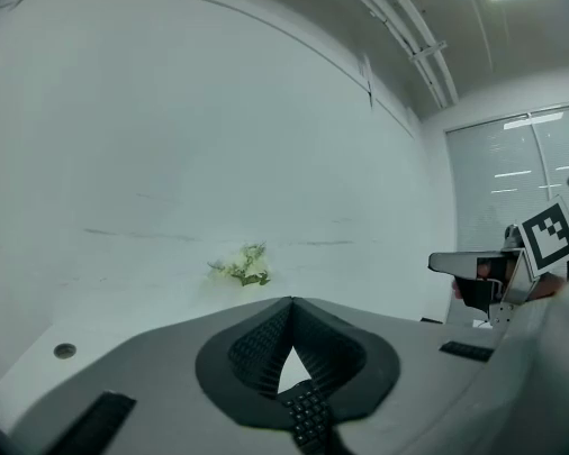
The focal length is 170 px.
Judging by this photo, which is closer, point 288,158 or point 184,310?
point 184,310

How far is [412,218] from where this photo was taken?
1.29 meters

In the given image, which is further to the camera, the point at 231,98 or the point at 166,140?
the point at 231,98

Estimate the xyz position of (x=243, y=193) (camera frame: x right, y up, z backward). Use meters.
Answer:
(-0.141, 0.114, -0.564)

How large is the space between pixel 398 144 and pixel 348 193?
97.2 cm

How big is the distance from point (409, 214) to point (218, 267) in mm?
1523

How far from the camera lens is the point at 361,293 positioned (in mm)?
895

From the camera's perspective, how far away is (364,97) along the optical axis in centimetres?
98.2

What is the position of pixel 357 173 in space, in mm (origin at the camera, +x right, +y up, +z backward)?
(411, 302, -877)

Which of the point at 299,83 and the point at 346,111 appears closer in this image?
the point at 299,83

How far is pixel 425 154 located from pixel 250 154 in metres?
2.38

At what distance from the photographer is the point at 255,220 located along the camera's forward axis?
0.59 meters

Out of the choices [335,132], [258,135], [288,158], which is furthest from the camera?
[335,132]

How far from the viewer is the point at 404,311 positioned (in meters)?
1.25

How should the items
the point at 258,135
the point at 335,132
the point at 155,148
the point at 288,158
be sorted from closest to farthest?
the point at 155,148, the point at 258,135, the point at 288,158, the point at 335,132

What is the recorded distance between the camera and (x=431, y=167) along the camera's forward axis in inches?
65.26

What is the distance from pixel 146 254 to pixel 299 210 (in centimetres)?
54.9

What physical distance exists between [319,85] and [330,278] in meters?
1.03

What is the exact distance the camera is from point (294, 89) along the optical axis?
2.173 ft

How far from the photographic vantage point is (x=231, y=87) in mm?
517

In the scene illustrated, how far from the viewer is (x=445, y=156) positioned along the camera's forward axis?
1.49m

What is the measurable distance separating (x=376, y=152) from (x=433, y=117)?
1799 millimetres

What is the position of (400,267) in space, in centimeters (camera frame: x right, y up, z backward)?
(90.9, -33.8, -116.7)
